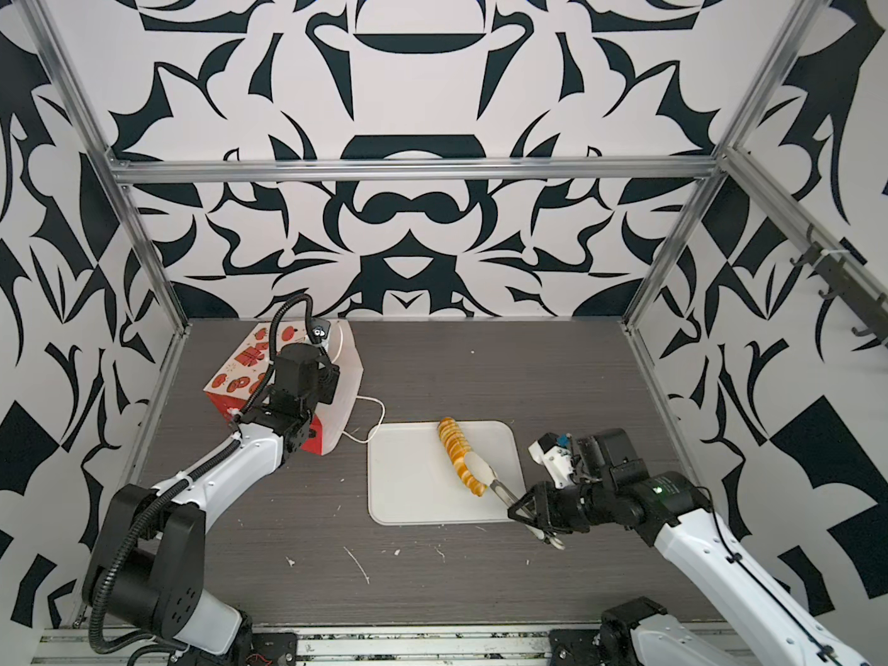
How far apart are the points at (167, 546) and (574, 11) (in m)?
0.954
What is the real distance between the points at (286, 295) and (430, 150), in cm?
48.6
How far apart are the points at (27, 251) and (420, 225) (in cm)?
73.1
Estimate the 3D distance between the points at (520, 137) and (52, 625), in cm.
120.8
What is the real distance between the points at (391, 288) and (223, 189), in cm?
44.2
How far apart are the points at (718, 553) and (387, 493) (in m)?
0.549
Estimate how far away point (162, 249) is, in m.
1.124
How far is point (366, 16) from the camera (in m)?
0.767
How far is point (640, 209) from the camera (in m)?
1.036
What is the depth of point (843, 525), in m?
0.704
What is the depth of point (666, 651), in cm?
58.9
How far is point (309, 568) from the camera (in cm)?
84.8
